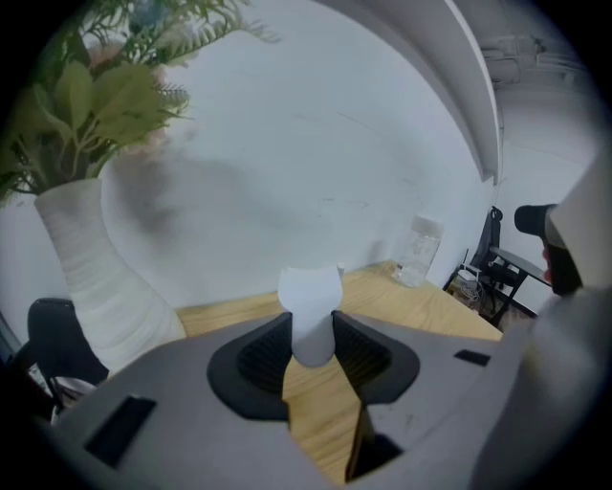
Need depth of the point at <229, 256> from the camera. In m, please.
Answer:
0.193
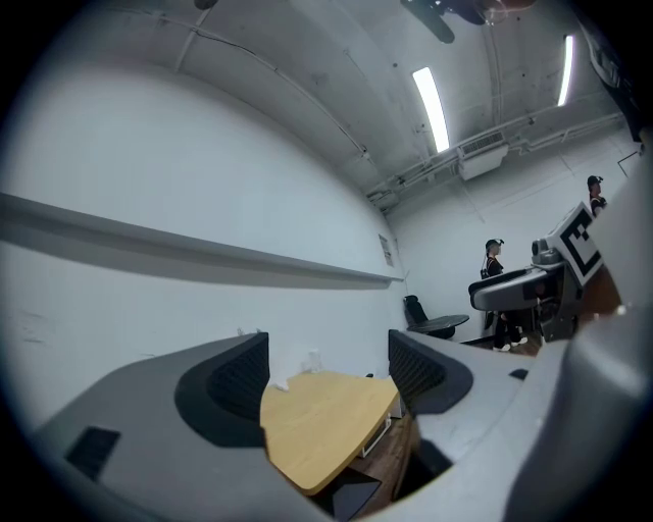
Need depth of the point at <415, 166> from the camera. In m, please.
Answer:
2.275
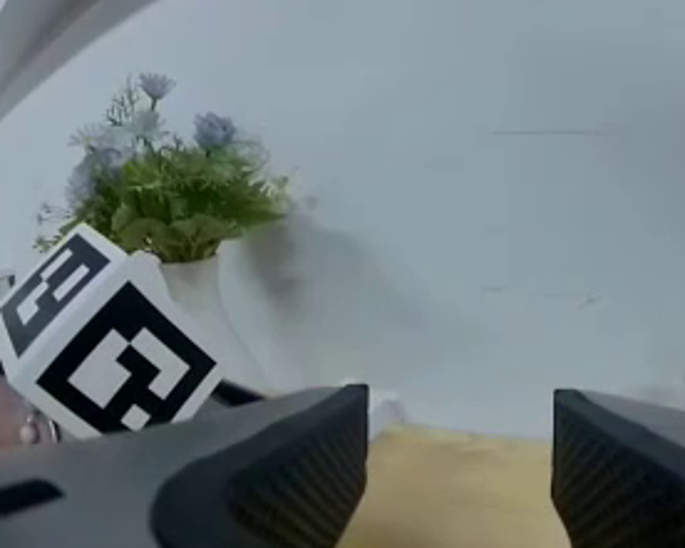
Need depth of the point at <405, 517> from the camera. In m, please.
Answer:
0.284
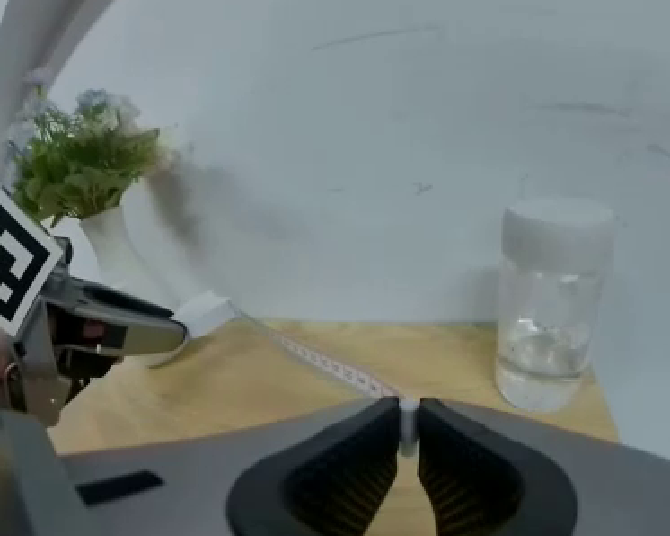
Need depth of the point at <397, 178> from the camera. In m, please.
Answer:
0.239
